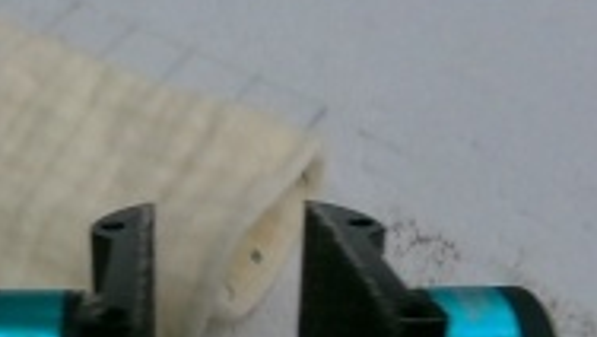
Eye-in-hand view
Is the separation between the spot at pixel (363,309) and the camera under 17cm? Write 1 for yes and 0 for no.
1
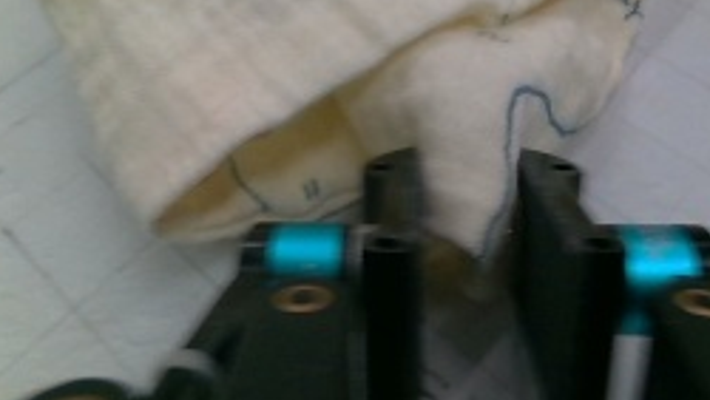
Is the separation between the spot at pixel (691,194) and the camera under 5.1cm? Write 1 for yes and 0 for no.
0
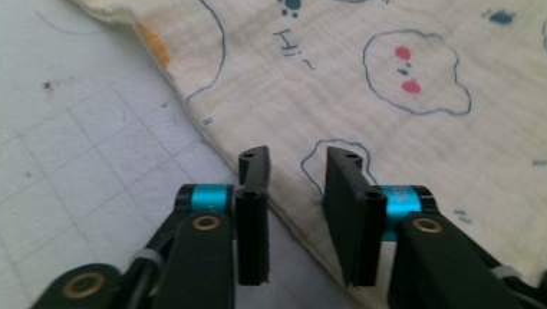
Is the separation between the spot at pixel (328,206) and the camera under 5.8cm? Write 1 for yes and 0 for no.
0
